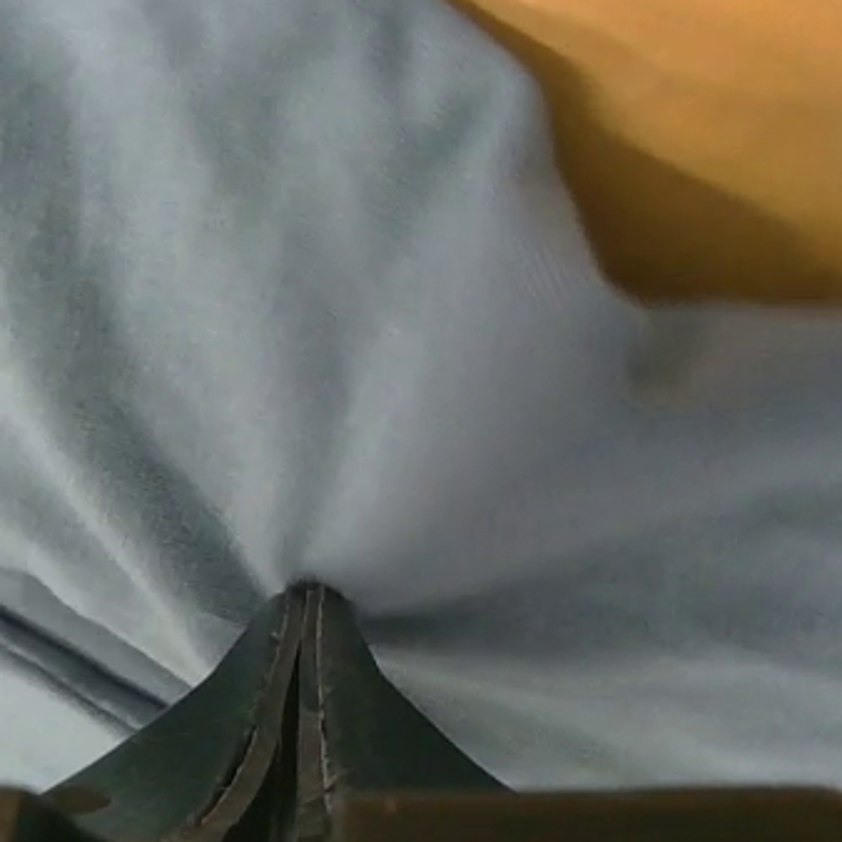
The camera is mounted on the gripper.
[request] Camera view: the fabric at x=95, y=220 left or right of the gripper?
[reply] left
[request] Along the gripper's pointing direction, how far is the fingertip plane from the fabric at x=95, y=220, in cm?
[reply] 2.0
